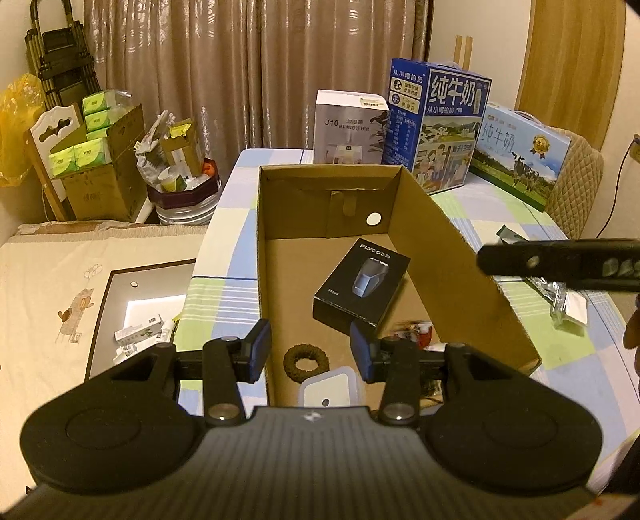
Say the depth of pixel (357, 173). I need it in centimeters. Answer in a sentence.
The depth of pixel (357, 173) is 41.2 centimeters.
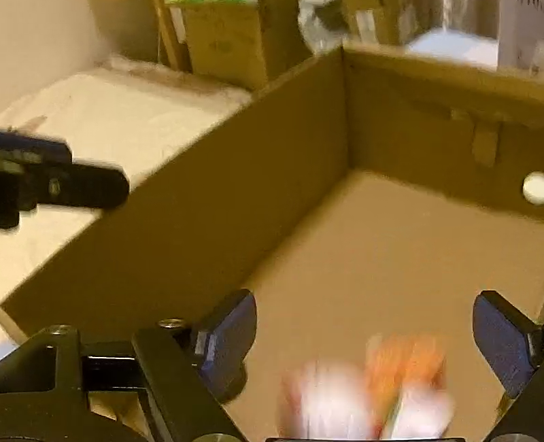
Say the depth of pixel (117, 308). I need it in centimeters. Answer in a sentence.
The depth of pixel (117, 308) is 28.7 centimeters.
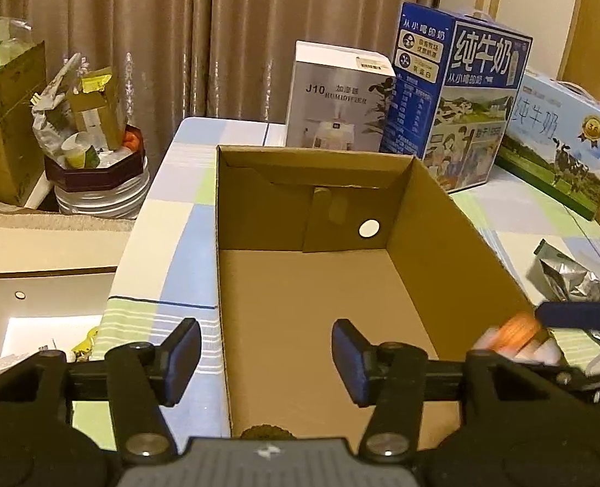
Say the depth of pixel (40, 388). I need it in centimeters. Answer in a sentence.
The depth of pixel (40, 388) is 7.0 centimeters.
